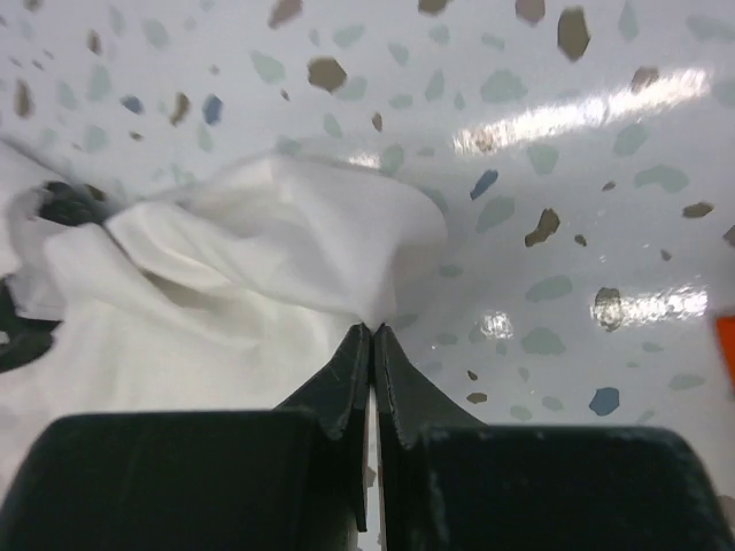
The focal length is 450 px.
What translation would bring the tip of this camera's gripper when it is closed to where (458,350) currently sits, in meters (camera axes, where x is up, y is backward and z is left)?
(-0.017, -0.082, -0.043)

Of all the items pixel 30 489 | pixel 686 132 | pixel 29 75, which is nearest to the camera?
pixel 30 489

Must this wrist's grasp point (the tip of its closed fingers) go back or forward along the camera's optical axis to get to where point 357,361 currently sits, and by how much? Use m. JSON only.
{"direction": "back", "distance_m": 0.040}

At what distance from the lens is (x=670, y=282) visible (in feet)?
0.633

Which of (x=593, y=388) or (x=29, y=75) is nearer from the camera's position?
(x=593, y=388)

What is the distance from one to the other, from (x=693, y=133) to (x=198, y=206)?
9.41 inches

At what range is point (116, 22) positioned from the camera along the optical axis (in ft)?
0.837

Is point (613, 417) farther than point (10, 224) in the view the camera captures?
No

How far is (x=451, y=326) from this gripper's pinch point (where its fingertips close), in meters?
0.089

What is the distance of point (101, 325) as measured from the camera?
288 mm

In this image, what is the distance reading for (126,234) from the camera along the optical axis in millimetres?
249

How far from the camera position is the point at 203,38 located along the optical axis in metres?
0.240

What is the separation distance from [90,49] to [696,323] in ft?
1.159

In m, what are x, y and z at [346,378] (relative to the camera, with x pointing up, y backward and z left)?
(-0.020, -0.097, 0.007)

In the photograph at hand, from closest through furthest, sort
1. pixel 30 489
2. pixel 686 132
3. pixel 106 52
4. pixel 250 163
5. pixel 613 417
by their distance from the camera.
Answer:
pixel 30 489
pixel 686 132
pixel 613 417
pixel 250 163
pixel 106 52

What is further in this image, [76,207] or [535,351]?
[76,207]

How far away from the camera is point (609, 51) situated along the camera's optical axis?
0.597ft

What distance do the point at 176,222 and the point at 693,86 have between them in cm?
24.2

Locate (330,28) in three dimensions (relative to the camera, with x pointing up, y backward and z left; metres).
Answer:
(0.123, -0.217, 0.023)

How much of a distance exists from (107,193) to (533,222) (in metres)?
0.257

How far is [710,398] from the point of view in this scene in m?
0.197

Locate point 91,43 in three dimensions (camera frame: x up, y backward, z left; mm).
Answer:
(142, -264, 169)

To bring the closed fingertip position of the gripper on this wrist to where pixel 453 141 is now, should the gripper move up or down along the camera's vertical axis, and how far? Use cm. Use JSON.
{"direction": "up", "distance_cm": 8.3}

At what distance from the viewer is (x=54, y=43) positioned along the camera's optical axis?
273mm

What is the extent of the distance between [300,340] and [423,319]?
6.7 cm

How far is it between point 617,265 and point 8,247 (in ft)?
1.111

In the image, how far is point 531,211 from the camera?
205 millimetres
